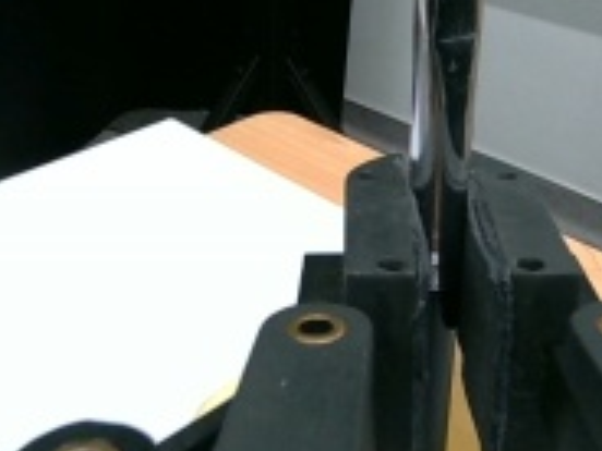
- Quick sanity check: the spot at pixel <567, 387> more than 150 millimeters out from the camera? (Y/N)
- N
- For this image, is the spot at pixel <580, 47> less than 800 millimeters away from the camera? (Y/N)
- N
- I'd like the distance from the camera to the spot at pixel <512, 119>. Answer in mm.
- It's about 1482 millimeters away.
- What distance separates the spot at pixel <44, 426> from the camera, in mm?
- 287 millimeters, roughly.
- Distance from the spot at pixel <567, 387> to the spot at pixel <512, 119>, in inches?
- Roughly 58.9 inches.
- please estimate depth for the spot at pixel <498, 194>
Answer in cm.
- Close to 9.3 centimeters.
